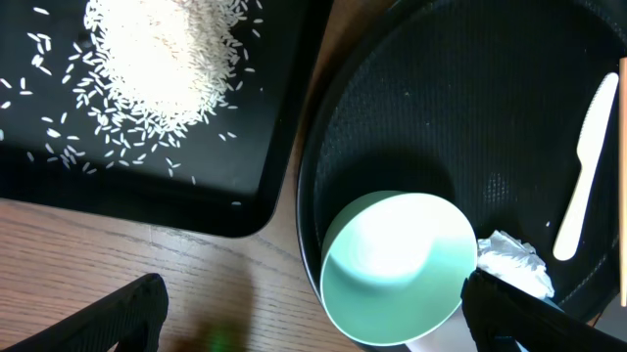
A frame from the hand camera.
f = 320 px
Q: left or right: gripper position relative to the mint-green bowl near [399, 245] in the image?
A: left
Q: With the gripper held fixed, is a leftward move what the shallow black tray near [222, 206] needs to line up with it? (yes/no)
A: no
